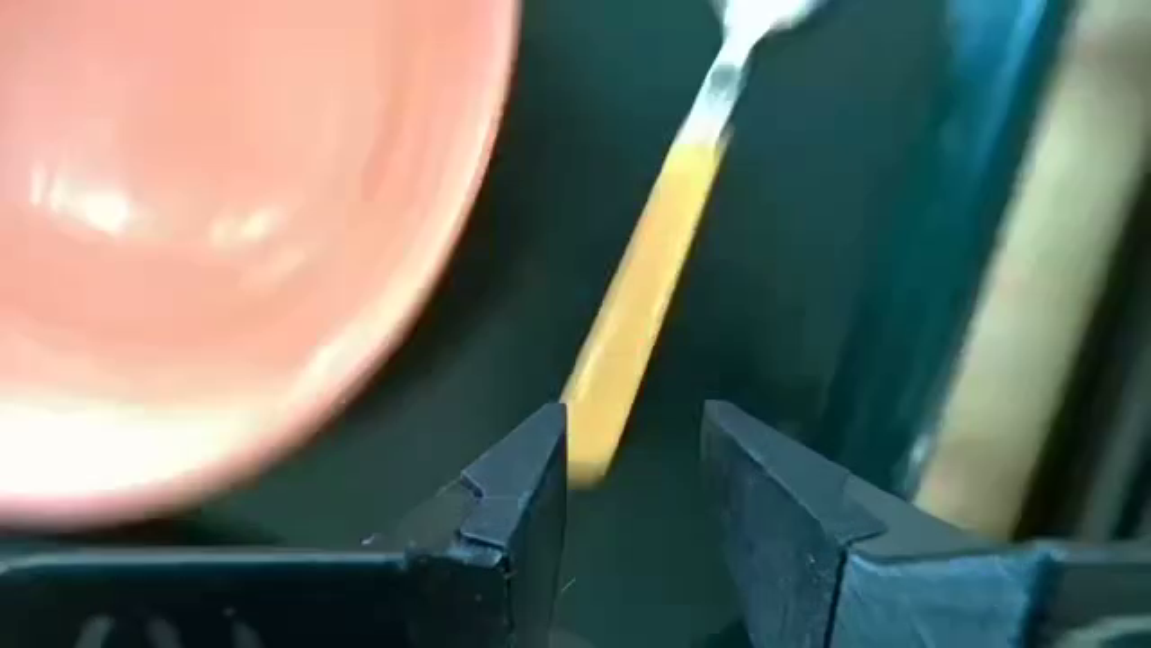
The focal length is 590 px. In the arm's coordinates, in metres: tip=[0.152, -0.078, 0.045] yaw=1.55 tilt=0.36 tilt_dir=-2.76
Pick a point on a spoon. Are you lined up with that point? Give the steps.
Spoon: pixel (608, 369)
Where the gripper would land: (653, 386)
Gap right in the image ~ -0.012 m
Gap up in the image ~ 0.005 m
Image right, in the arm's axes = (cos(yaw), sin(yaw)) = (cos(1.55), sin(1.55)) = (0.021, 1.000)
Image up, in the arm's axes = (-sin(yaw), cos(yaw)) = (-1.000, 0.021)
Move = gap right * image right + gap up * image up = -0.012 * (0.021, 1.000) + 0.005 * (-1.000, 0.021) = (-0.005, -0.012) m
Target = tip + move = (0.152, -0.078) + (-0.005, -0.012) = (0.147, -0.090) m
Length of the move = sqrt((-0.005)**2 + (-0.012)**2) = 0.013 m
Lined up (within 0.02 m)? 0.013 < 0.02, so yes
